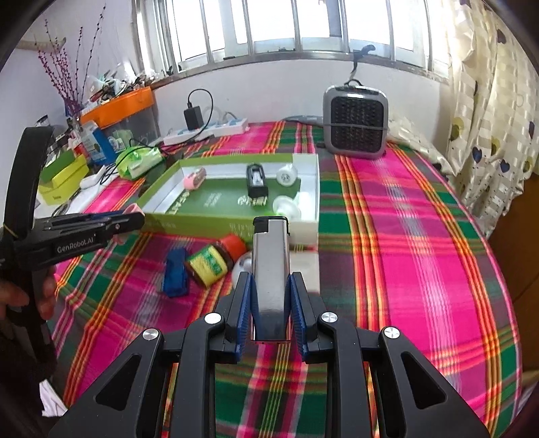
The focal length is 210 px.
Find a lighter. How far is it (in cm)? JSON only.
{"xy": [271, 266], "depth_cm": 11.6}
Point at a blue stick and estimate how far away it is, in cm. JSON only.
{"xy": [175, 273], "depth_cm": 18.2}
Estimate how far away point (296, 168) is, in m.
0.303
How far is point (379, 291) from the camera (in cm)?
15.9
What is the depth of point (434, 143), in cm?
47.4
